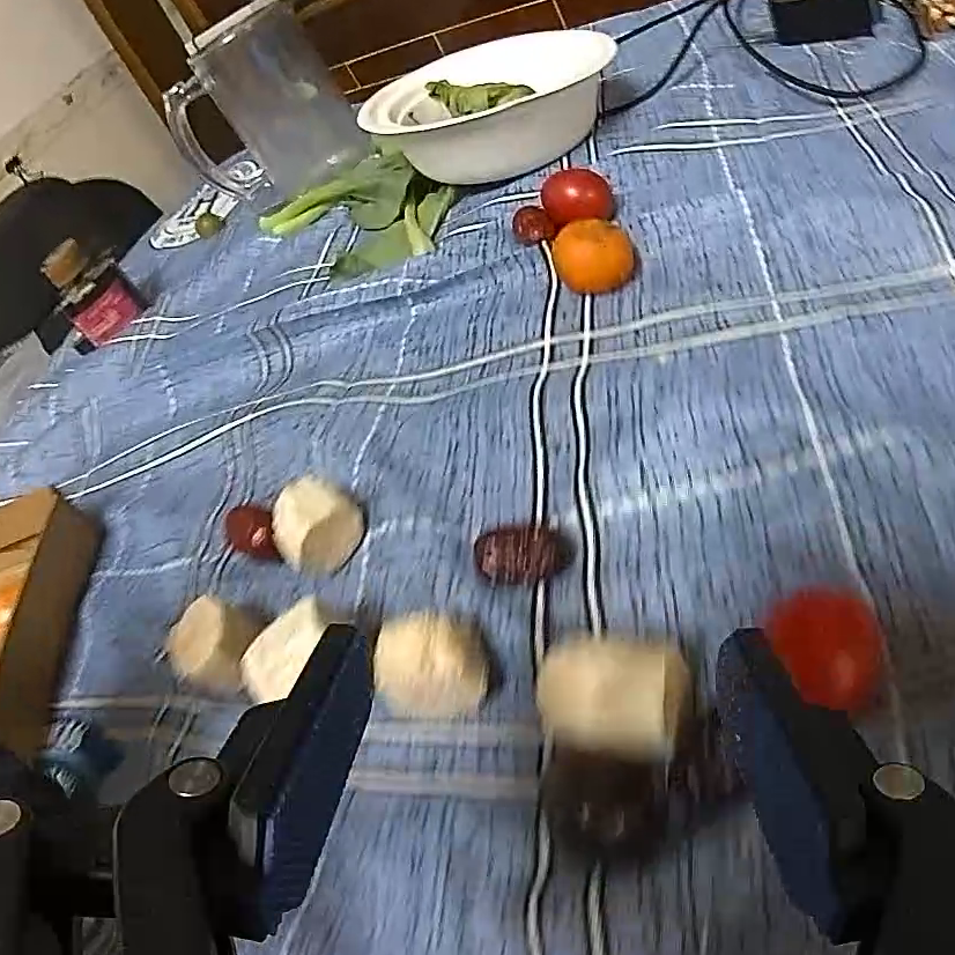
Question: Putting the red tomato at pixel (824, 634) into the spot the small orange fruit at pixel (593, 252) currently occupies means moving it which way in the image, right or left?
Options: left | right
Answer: left

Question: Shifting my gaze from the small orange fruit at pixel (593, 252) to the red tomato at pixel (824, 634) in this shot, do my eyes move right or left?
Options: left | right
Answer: right

